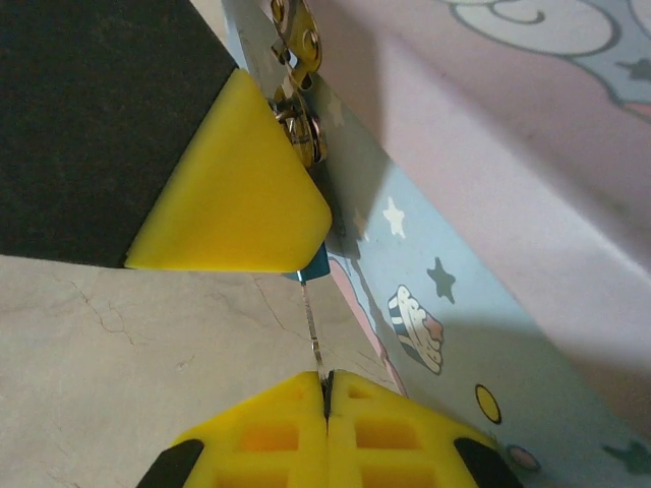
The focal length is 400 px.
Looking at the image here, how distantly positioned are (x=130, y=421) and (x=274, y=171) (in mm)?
170

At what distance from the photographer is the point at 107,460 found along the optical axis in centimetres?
18.1

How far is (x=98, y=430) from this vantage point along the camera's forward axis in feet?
0.623

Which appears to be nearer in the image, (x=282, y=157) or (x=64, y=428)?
(x=282, y=157)

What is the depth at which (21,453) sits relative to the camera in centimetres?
20.2

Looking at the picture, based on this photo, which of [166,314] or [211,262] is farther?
[166,314]

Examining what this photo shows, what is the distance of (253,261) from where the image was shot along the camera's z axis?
0.252 ft

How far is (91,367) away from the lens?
20.9 centimetres

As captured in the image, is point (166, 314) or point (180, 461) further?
point (166, 314)

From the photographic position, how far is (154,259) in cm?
6.1

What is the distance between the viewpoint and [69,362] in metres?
0.217

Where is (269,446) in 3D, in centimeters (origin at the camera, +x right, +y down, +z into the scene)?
(-1.0, 3.7, 7.3)

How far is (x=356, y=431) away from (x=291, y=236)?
3.9 cm

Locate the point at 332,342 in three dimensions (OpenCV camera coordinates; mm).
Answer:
(5, 40, 164)

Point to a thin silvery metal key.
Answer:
(315, 341)

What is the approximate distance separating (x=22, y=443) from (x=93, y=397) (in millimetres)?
46

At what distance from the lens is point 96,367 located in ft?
0.682

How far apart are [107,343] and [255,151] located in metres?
0.192
